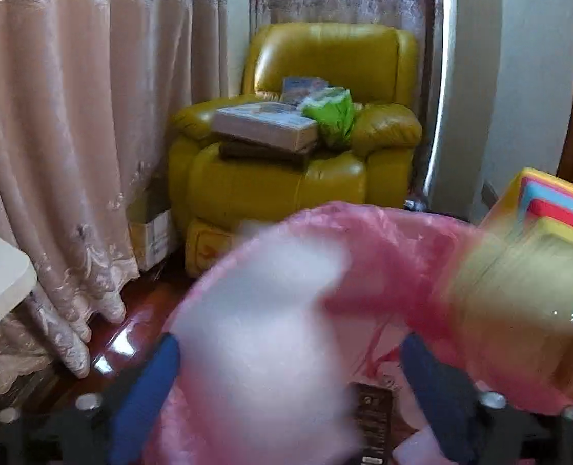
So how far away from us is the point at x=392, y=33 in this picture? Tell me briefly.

Looking through the camera, the point at x=392, y=33 is about 125.8 centimeters away.

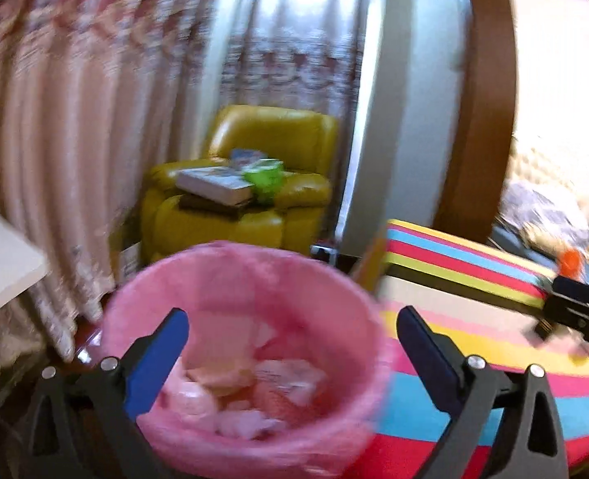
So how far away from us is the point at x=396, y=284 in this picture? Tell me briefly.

Looking through the camera, the point at x=396, y=284 is about 33.2 centimeters away.

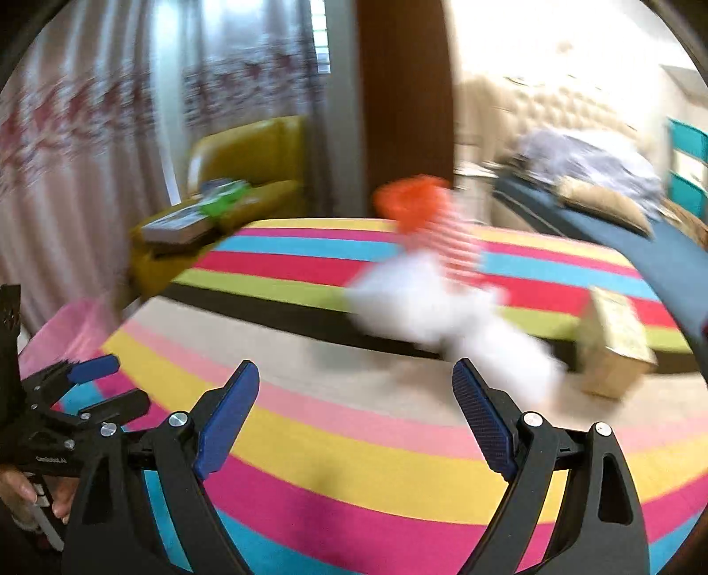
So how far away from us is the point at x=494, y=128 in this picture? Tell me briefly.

Looking through the camera, the point at x=494, y=128 is about 144.0 centimeters away.

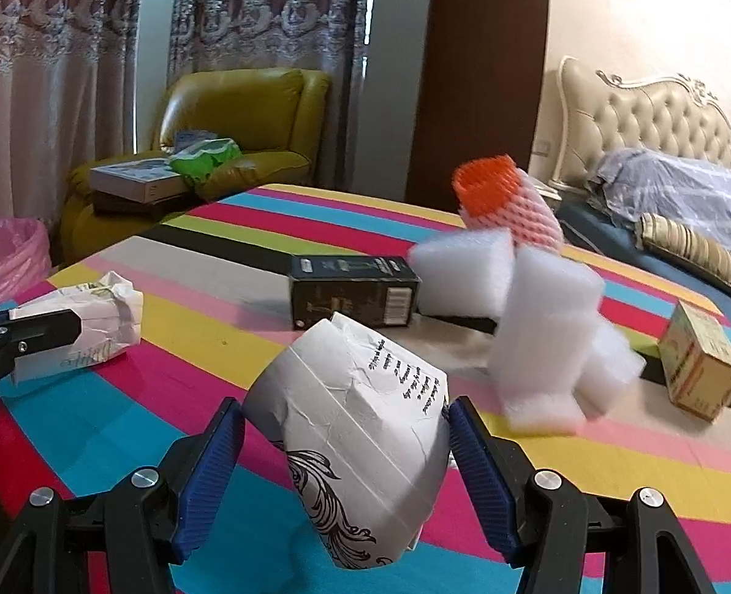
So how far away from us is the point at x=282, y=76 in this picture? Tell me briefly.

Looking through the camera, the point at x=282, y=76 is about 147.6 centimeters away.

